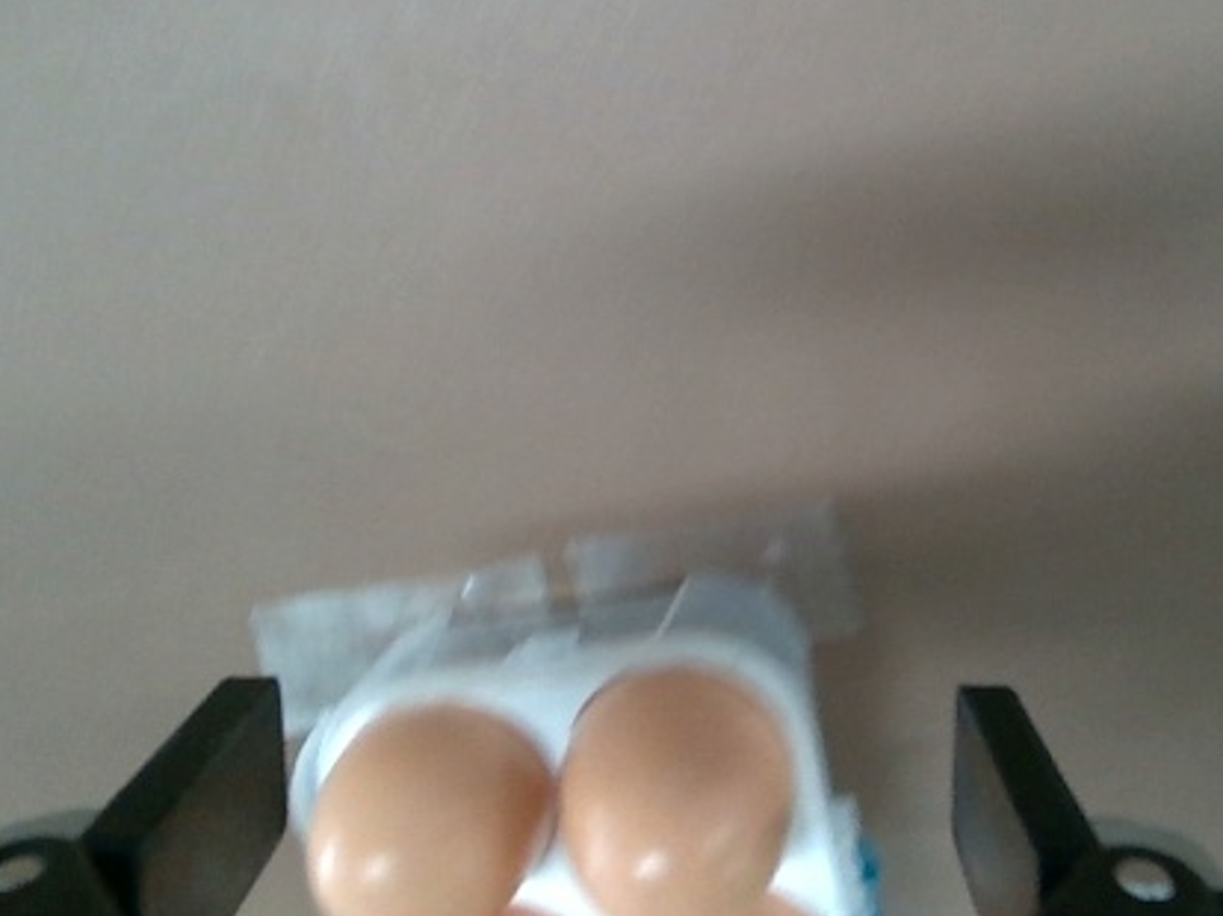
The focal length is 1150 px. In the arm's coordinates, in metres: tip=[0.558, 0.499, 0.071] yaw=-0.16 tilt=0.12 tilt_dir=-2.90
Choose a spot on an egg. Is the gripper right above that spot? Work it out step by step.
Egg: pixel (680, 769)
Spot straight below the gripper: (690, 520)
Offset right in the image ≈ 0.004 m
Offset up in the image ≈ -0.023 m
Image right, in the arm's axes = (cos(yaw), sin(yaw)) = (cos(-0.16), sin(-0.16)) = (0.987, -0.159)
Image up, in the arm's axes = (-sin(yaw), cos(yaw)) = (0.159, 0.987)
Move = offset right × image right + offset up × image up = 0.004 × (0.987, -0.159) + (-0.023) × (0.159, 0.987) = (0.000, -0.023) m
Target = tip + move = (0.558, 0.499) + (0.000, -0.023) = (0.558, 0.476) m
Distance to move = √(0.000² + (-0.023)²) = 0.023 m
Lined up (within 0.02 m)? 0.023 ≥ 0.02, so no
